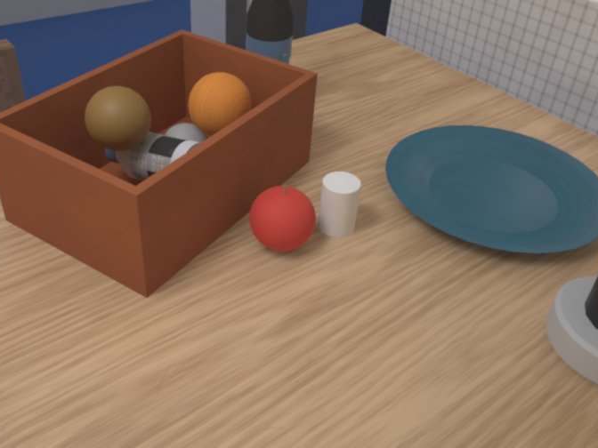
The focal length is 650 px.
Along the viewing direction, how far away is the cylinder near (338, 204)? -> 67.6 cm
Given 86 cm, is point (17, 213) nearer the camera than that? Return a boolean. -> true
Let me know the depth of the plate near (499, 188). -> 79.3 cm
